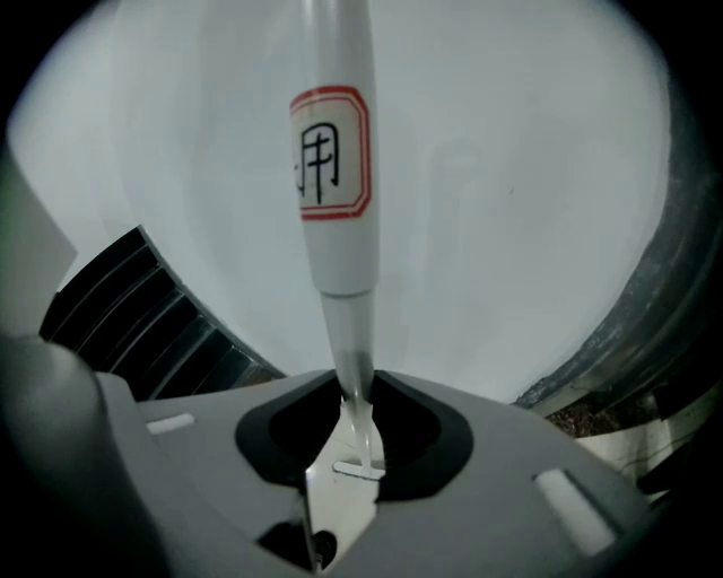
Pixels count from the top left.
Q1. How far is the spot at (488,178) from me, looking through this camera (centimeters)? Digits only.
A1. 8.8

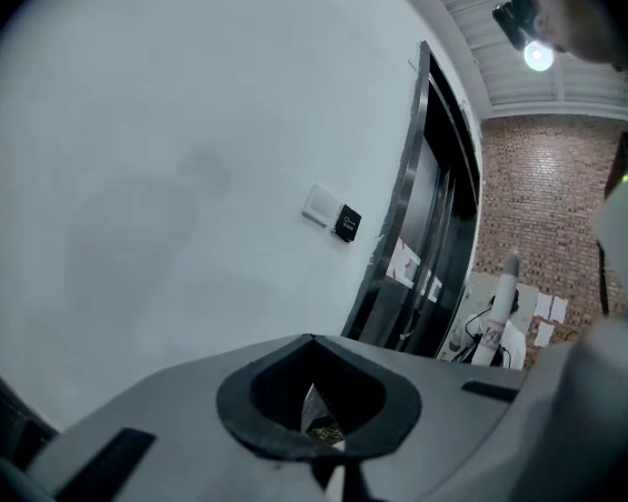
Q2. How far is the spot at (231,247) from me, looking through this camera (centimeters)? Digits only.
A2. 33.6

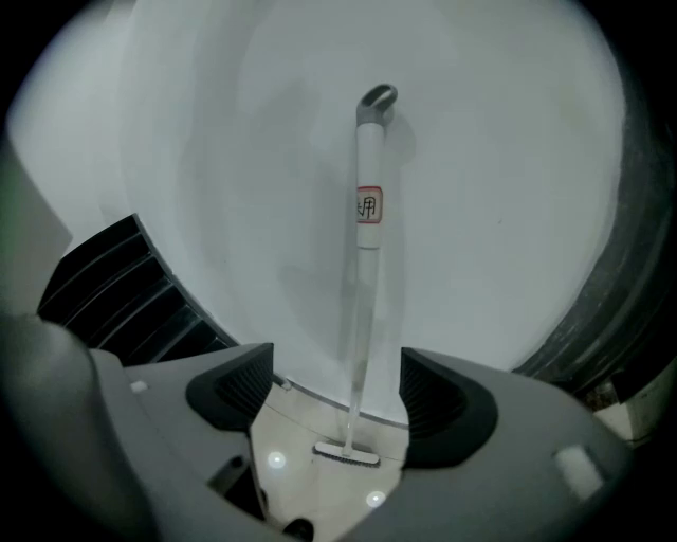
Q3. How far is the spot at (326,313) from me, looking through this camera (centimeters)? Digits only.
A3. 24.7

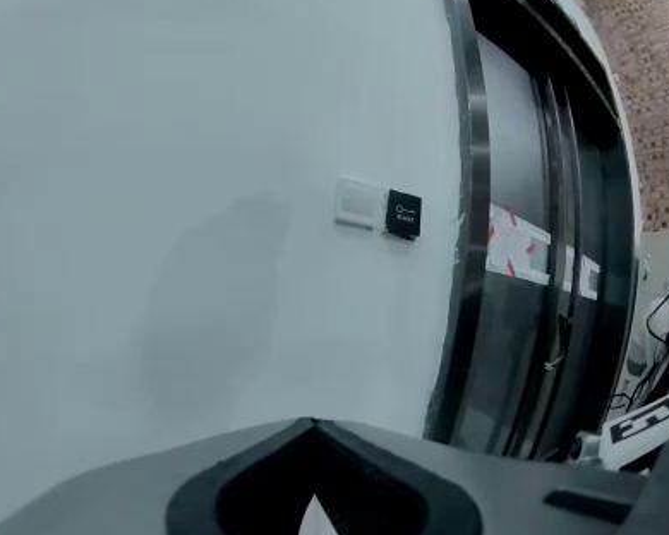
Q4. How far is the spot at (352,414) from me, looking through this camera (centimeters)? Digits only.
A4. 49.7

